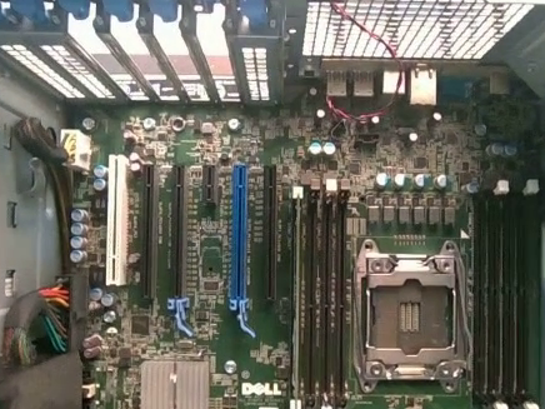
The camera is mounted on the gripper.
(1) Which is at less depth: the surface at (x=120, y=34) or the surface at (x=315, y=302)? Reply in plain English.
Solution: Between the surface at (x=120, y=34) and the surface at (x=315, y=302), the one that comes first in depth is the surface at (x=120, y=34).
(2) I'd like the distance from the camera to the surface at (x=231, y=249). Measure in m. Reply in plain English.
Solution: The distance from the camera to the surface at (x=231, y=249) is 0.336 m.
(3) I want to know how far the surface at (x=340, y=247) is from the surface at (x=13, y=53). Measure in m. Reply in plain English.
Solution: distance from the surface at (x=340, y=247) to the surface at (x=13, y=53) is roughly 0.224 m
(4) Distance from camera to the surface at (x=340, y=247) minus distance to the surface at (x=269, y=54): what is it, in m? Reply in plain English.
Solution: Relative to the camera, the surface at (x=340, y=247) is deeper than the surface at (x=269, y=54) by 0.074 m.
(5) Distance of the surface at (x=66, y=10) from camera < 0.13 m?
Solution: no
